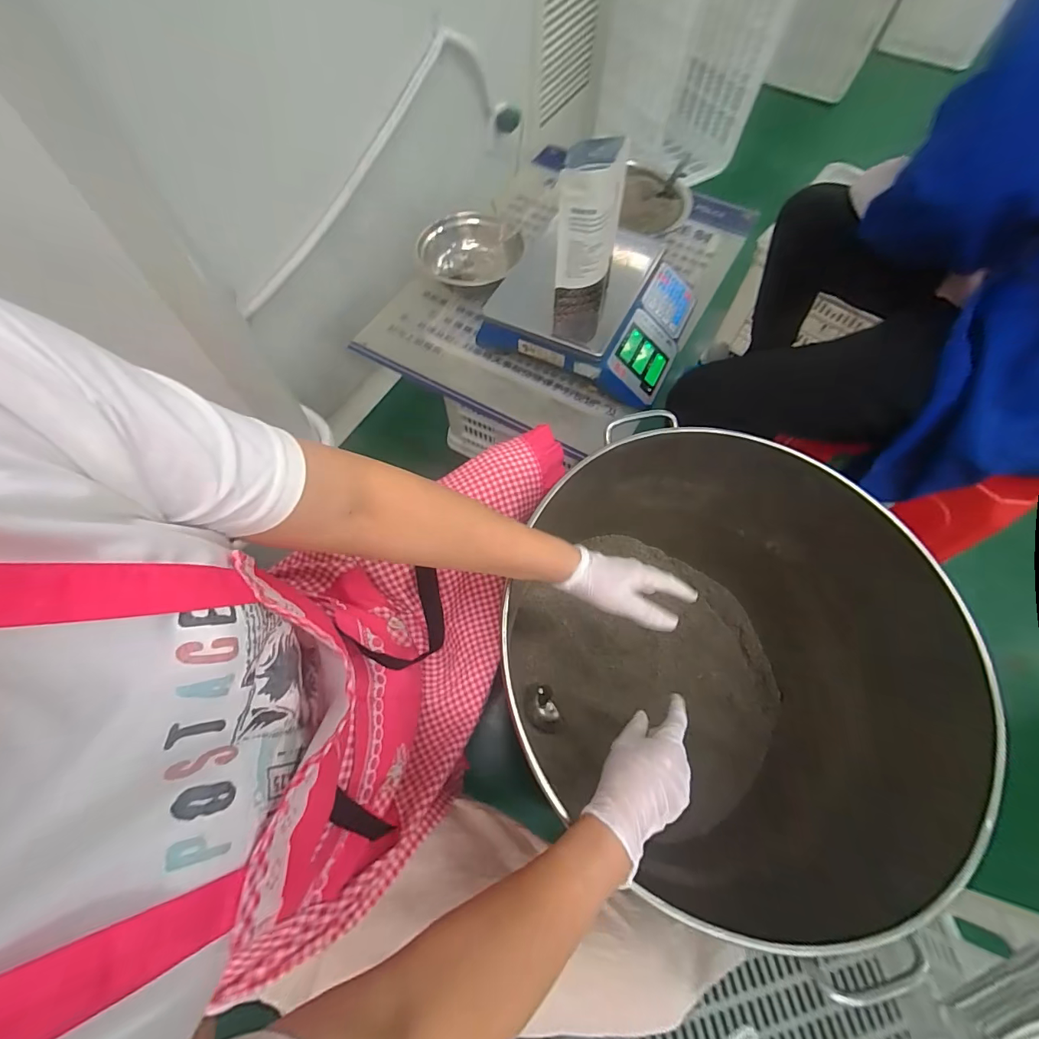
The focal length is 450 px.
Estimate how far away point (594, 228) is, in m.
0.622
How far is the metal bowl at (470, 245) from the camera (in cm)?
91.8
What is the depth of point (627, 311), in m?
0.772
